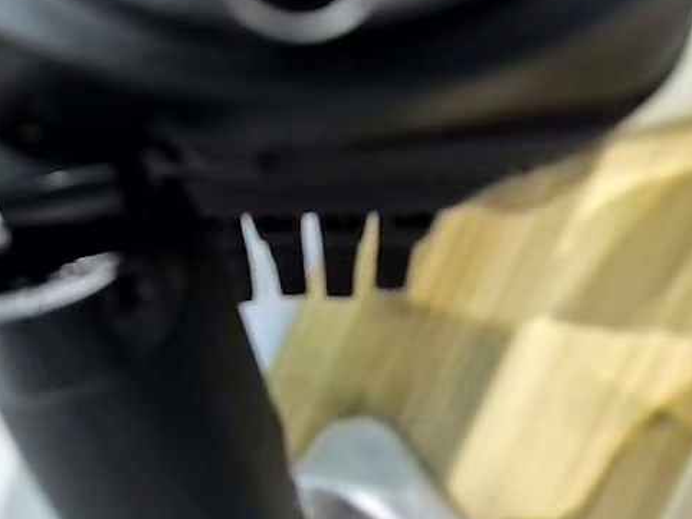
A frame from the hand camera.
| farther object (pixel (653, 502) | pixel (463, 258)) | Pixel (463, 258) |
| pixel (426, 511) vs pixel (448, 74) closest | Pixel (448, 74) |
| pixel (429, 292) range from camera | 290mm |
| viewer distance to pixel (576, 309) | 173mm |
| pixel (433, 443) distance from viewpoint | 225mm |
